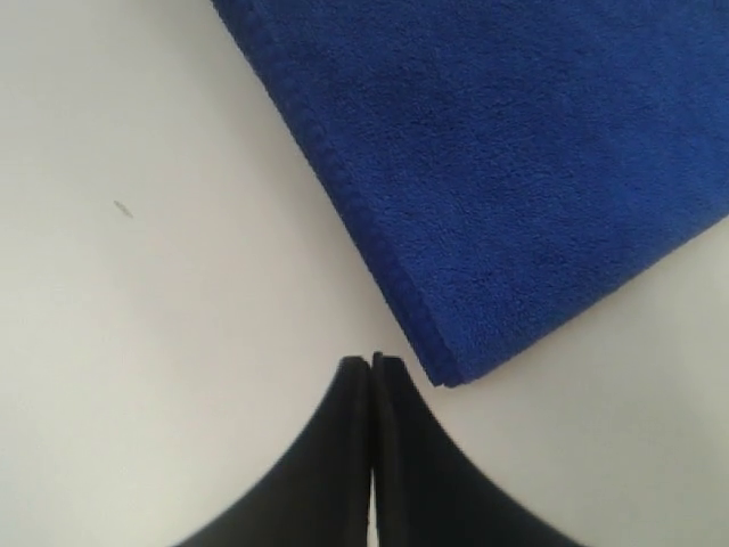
If I'm looking through this camera, how far away is pixel (x=497, y=162)? A rough figure will do.
Roughly 18 cm.

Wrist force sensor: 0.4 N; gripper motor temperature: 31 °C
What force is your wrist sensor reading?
My wrist force sensor is reading 0.4 N.

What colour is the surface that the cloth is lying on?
White or off-white.

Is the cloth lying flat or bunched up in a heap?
The part of the cloth I can see is lying flat.

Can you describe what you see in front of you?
A dark blue cloth, which looks like a towel, lies on a pale, plain surface, with one corner pointing towards my gripper. The dark tips of my gripper come in from the bottom of the view. There is also a small dark mark on the surface to the left of the cloth.

